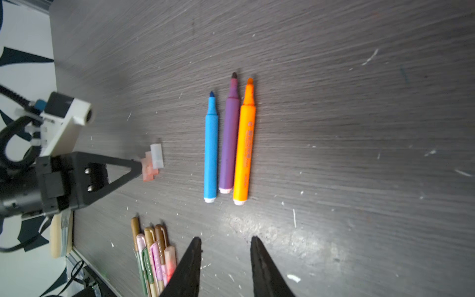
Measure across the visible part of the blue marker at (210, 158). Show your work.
True span ≈ 12.2 cm
Edges: (210, 202), (212, 92)
Span in the image = √((212 − 210)² + (202 − 92)²) = 110 px
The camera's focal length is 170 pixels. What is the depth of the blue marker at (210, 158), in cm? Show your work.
Distance from the camera = focal length × true span / span in the image = 170 × 12.2 / 110 = 18.9 cm
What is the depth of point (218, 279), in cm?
21.6
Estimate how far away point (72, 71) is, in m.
0.45
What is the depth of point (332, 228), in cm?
14.2
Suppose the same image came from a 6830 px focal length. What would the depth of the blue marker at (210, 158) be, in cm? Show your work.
Distance from the camera = focal length × true span / span in the image = 6830 × 12.2 / 110 = 757.5 cm
